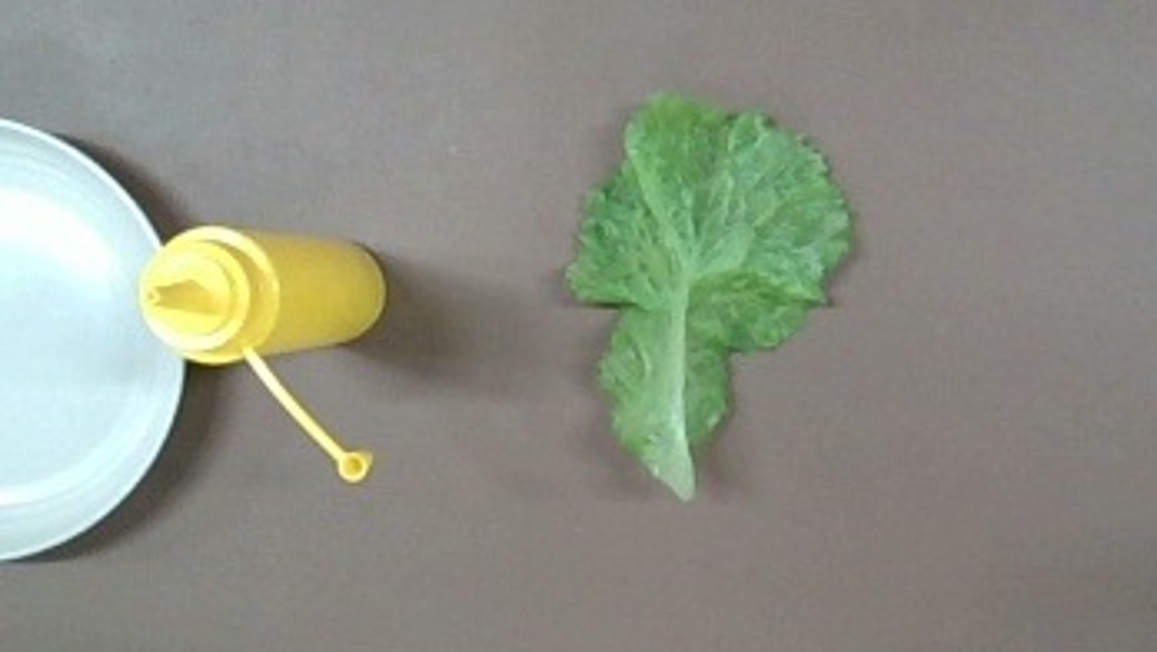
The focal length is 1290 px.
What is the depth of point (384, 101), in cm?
58.0
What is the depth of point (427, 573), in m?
0.593
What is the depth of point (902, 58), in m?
0.580
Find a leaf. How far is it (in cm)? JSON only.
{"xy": [719, 227], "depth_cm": 56.8}
